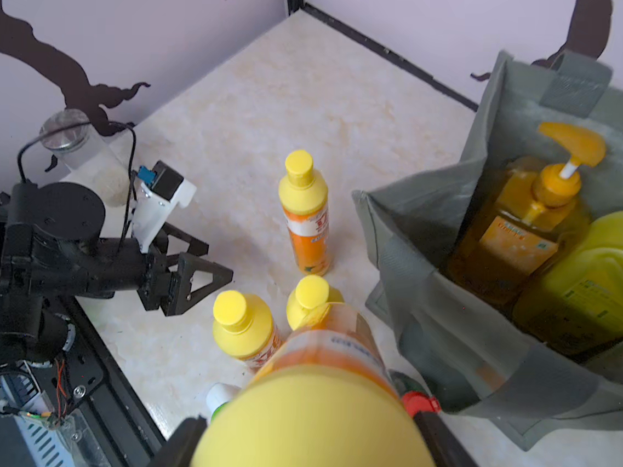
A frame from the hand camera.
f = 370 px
Straight-line distance, the shopping bag at (539, 384) to point (14, 342): 53.1 centimeters.
As for point (344, 433) and the shopping bag at (539, 384), the farther away is the shopping bag at (539, 384).
In this photo, of point (14, 342) and point (286, 3), the one closer to the camera is point (14, 342).
Between point (111, 265) and point (320, 240), the nearer to the camera turns out to be point (111, 265).
